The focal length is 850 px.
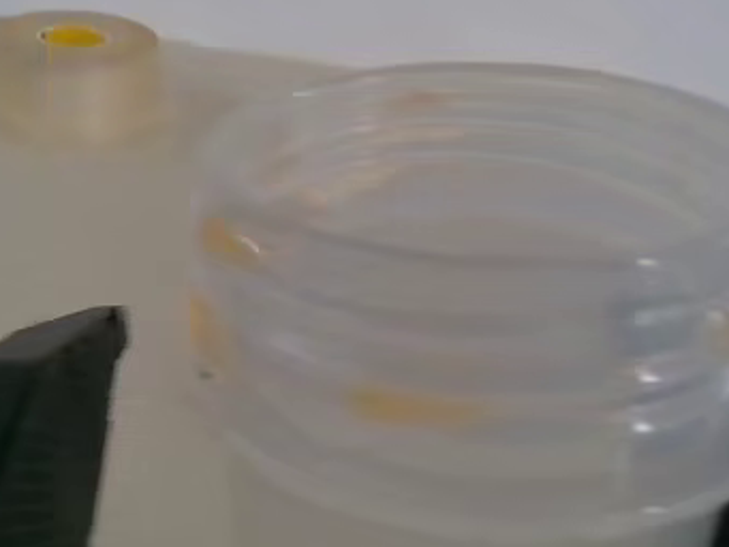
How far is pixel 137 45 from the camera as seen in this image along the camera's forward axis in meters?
0.497

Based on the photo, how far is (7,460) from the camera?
6.4cm

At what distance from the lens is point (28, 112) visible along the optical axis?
0.479m

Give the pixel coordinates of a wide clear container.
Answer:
(501, 396)

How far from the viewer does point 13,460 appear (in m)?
0.065
